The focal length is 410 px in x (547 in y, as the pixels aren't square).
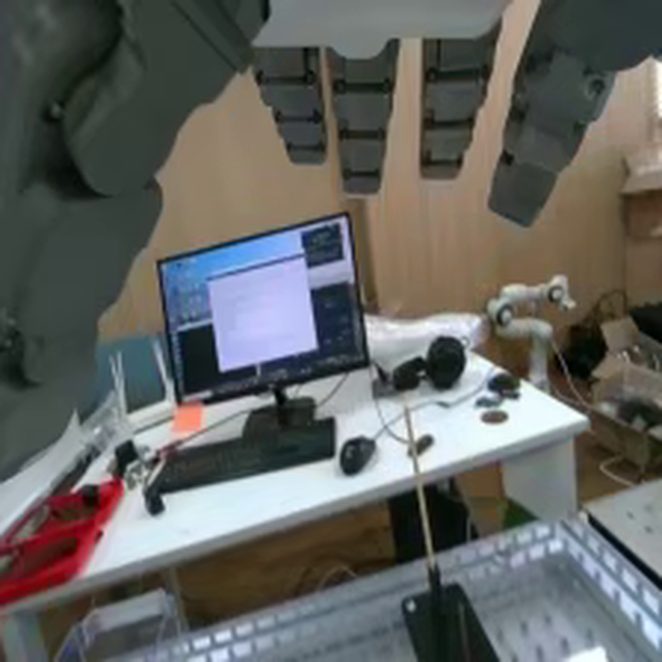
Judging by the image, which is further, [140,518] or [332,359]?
[332,359]

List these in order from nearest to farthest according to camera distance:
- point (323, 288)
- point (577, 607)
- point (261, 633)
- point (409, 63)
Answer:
point (577, 607) → point (261, 633) → point (323, 288) → point (409, 63)

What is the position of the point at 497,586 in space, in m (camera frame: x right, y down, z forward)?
(0.177, 0.210, 0.436)

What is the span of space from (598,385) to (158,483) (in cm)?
210.5

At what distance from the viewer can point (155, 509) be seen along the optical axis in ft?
2.779

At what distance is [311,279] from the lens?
109.6 cm

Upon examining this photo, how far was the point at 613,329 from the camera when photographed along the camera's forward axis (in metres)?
2.351

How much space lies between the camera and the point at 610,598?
39.6 centimetres

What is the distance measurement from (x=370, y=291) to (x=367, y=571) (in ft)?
4.570

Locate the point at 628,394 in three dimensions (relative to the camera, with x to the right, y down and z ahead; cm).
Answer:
(151.4, 25.3, 207.5)

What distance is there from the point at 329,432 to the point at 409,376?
11.16 inches

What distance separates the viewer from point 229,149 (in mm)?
2563

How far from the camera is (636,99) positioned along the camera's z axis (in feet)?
9.360

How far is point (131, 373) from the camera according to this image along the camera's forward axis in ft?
8.004

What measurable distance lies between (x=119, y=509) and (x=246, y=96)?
2.173 meters

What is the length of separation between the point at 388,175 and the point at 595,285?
1.679 m

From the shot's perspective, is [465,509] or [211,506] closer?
[211,506]

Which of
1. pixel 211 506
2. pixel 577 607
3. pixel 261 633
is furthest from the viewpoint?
pixel 211 506

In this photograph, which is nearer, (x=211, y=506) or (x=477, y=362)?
(x=211, y=506)

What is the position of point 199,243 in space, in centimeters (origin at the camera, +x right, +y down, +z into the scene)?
(-87.3, -41.6, 260.2)

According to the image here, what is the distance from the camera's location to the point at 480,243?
2.707 metres

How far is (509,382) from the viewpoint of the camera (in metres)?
1.024

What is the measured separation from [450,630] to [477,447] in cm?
45.6
